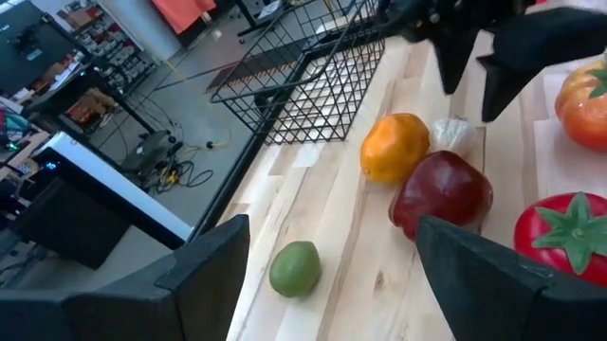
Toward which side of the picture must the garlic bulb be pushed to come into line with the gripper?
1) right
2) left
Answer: 2
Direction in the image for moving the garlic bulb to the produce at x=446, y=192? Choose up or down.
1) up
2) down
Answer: 2
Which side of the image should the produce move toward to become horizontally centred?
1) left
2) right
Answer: 1
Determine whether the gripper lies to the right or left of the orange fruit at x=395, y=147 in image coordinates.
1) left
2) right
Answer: 1
